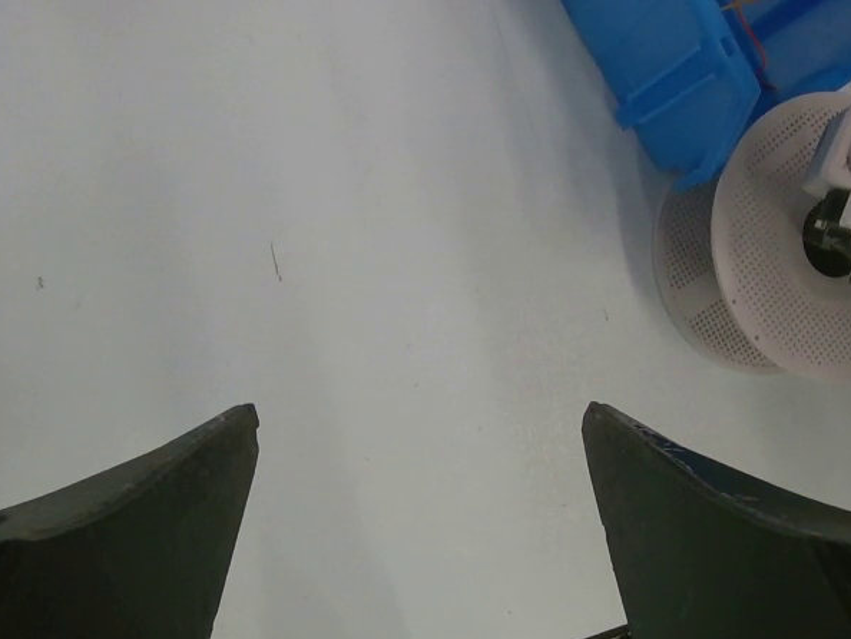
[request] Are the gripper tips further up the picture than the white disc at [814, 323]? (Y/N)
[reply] N.
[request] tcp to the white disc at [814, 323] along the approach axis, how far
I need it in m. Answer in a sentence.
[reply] The remaining forward travel before the fingers are even with the white disc at [814, 323] is 0.170 meters.
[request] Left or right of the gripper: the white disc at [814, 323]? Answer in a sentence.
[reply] The white disc at [814, 323] is positioned to the gripper's right.
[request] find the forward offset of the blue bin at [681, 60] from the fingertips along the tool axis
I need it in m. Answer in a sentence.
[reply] The forward distance from the fingertips along the gripper's axis to the blue bin at [681, 60] is 0.268 meters.
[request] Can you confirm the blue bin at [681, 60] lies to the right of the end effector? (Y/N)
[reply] Y
